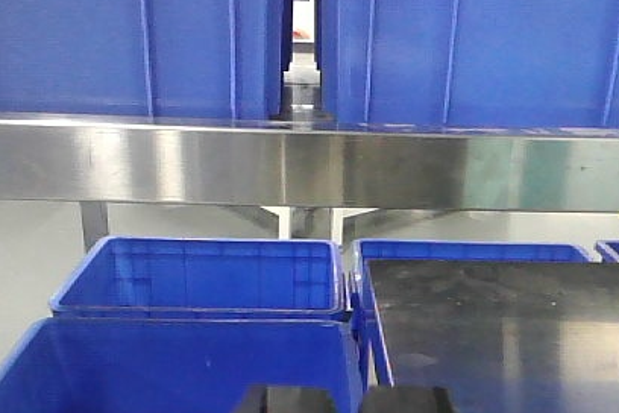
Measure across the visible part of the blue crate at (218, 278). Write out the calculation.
Physical size ≈ 44.4 cm
Edge pixels: (70, 276), (343, 281)
Size in pixels = √((343 - 70)² + (281 - 276)²) = 273 px
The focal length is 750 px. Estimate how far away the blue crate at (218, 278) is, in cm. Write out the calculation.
Distance = focal length · physical size / size in pixels = 750 · 44.4 / 273 = 122.0 cm
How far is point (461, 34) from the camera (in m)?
0.600
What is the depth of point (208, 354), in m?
1.059
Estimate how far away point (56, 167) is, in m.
0.556
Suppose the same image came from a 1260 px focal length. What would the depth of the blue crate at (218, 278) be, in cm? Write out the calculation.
Distance = focal length · physical size / size in pixels = 1260 · 44.4 / 273 = 204.9 cm
